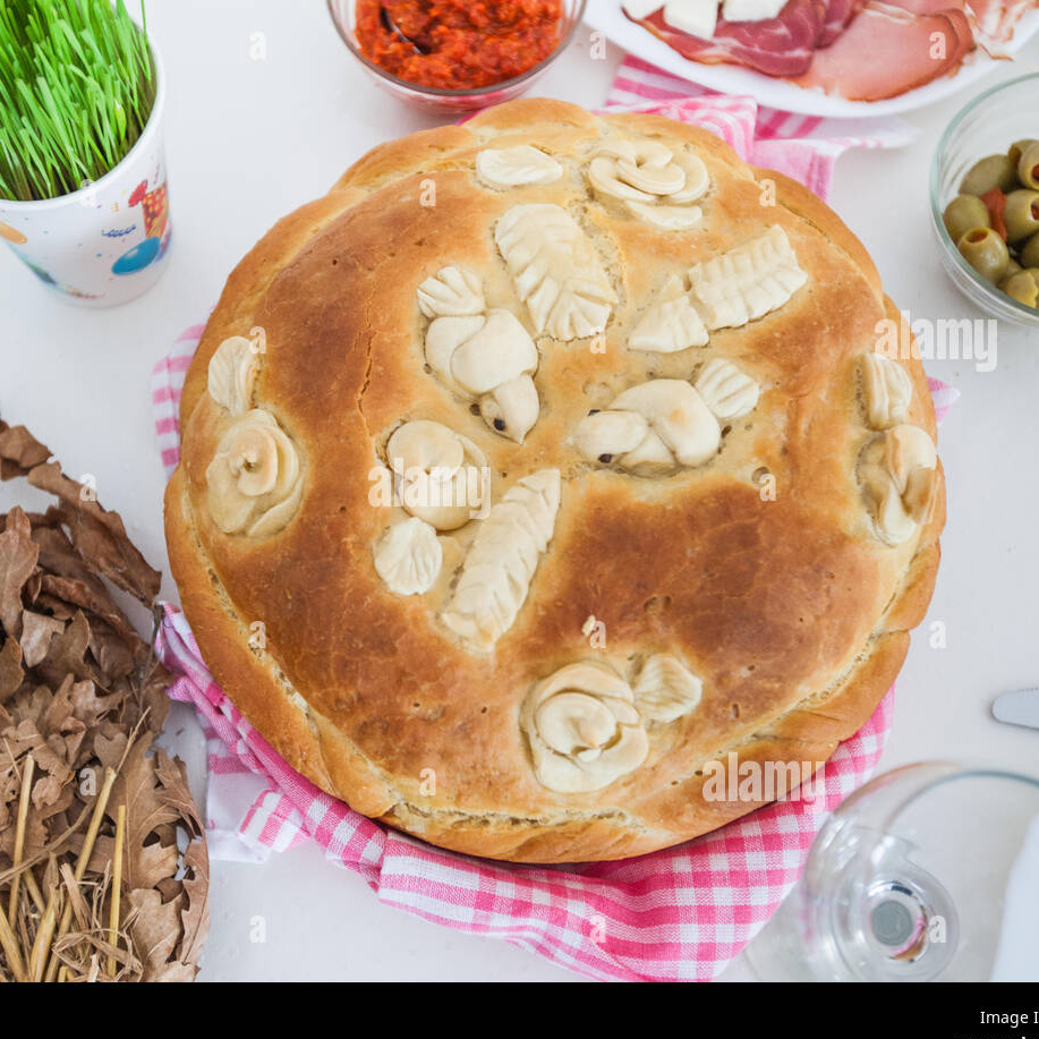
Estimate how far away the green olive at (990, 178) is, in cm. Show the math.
Edge pixels: (958, 187), (1016, 176)
Physical size ≈ 2.6 cm
Size in pixels = √((1016 − 958)² + (187 − 176)²) = 59 px
Focal length ≈ 1330 px
Distance = focal length × physical size / size in pixels = 1330 × 2.6 / 59 = 58.6 cm
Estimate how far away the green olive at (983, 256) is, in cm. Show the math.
Edge pixels: (964, 232), (1006, 277)
Physical size ≈ 2.6 cm
Size in pixels = √((1006 − 964)² + (277 − 232)²) = 62 px
Distance = focal length × physical size / size in pixels = 1330 × 2.6 / 62 = 55.8 cm
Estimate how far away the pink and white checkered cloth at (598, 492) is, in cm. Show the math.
Edge pixels: (586, 109), (586, 972)
Physical size ≈ 31.6 cm
Size in pixels = 972 − 109 = 863 px
Distance = focal length × physical size / size in pixels = 1330 × 31.6 / 863 = 48.7 cm
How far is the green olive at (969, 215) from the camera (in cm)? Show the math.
Edge pixels: (944, 226), (986, 206)
Physical size ≈ 2.0 cm
Size in pixels = √((986 − 944)² + (226 − 206)²) = 47 px
Distance = focal length × physical size / size in pixels = 1330 × 2.0 / 47 = 56.6 cm
